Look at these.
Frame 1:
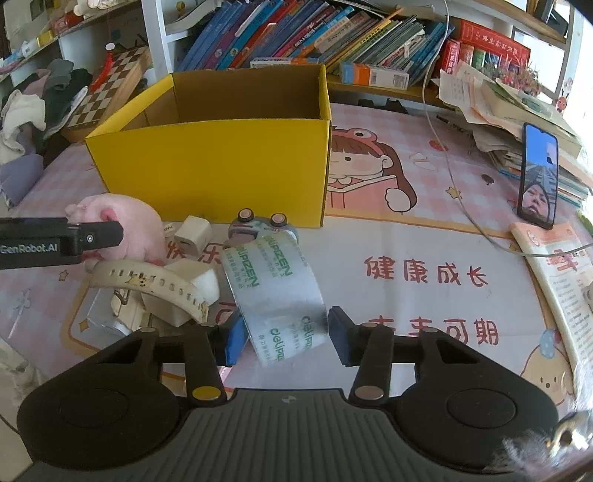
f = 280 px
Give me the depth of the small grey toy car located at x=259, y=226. 23.0 centimeters
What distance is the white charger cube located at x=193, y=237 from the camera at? 24.5 centimeters
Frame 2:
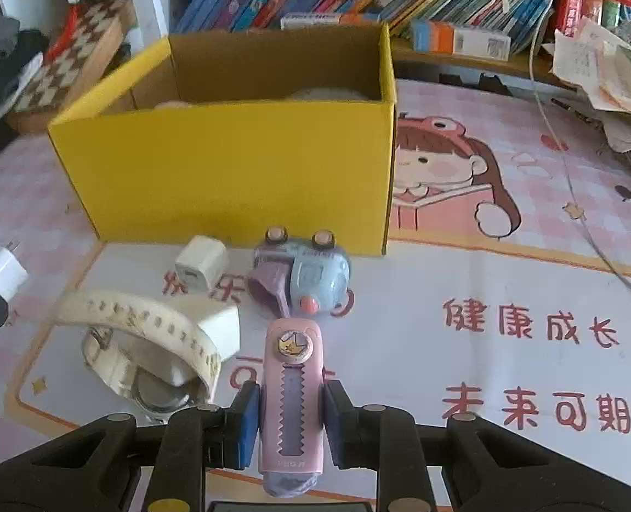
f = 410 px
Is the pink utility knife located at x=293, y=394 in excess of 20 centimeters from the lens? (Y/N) N
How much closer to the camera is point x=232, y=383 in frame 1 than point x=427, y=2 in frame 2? 34.0 centimeters
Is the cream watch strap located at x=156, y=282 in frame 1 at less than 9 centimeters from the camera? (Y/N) N
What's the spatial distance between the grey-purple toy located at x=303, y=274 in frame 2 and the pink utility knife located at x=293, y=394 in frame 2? 11.4 centimeters
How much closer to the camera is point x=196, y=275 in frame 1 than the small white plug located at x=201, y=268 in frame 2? 6.7 centimeters
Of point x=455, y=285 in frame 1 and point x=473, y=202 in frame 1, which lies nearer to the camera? point x=455, y=285 in frame 1
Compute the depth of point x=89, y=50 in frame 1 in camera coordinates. 56.3 centimeters
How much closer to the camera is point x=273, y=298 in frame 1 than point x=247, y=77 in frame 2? 27.2 centimeters
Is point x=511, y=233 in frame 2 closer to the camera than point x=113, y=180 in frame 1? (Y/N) N
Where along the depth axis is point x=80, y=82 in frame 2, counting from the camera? 50.7 centimeters
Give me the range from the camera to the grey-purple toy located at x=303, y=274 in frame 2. 23.7 centimeters
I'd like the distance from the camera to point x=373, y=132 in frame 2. 22.2 centimeters
